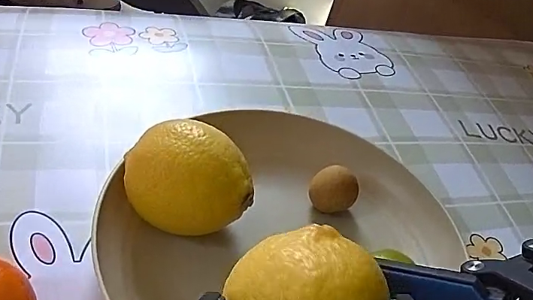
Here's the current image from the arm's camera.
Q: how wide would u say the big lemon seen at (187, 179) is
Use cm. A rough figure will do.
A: 6 cm.
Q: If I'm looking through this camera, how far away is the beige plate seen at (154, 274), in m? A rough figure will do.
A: 0.26 m.
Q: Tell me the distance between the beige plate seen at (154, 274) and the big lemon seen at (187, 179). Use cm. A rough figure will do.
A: 5 cm.
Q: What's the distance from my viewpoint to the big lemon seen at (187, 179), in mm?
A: 251 mm.
